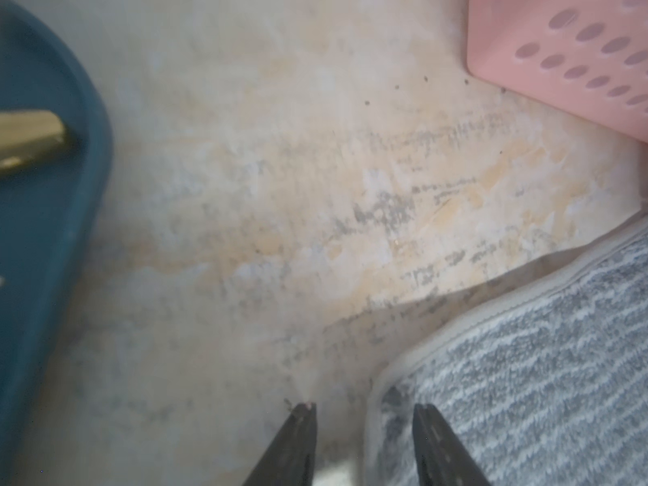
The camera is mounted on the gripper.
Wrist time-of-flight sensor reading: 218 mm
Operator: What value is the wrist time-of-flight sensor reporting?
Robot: The wrist time-of-flight sensor is reporting 218 mm.
Operator: Is the bare beige marble-look tabletop at x=295, y=190 less than 21 centimeters from the camera?
Robot: yep
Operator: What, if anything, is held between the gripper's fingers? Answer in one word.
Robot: Nothing
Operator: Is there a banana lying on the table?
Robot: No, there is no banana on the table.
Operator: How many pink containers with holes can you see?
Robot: There is one pink container with holes.
Operator: Compare the depth of the spot at pixel x=540, y=126 and the spot at pixel x=538, y=467; which is closer to the camera? Reply in plain English.
Robot: In the comparison between the spot at pixel x=540, y=126 and the spot at pixel x=538, y=467, the closer to the camera is the spot at pixel x=538, y=467.
Operator: how much behind the spot at pixel x=119, y=155 is the spot at pixel x=647, y=348
Reply in plain English.
Robot: The depth of the spot at pixel x=647, y=348 exceeds that of the spot at pixel x=119, y=155 by 3.0 centimeters.
Operator: distance between the spot at pixel x=538, y=467 and the bare beige marble-look tabletop at x=295, y=190? Reply in plain English.
Robot: The vector from the spot at pixel x=538, y=467 to the bare beige marble-look tabletop at x=295, y=190 has a length of 14.8 centimeters.
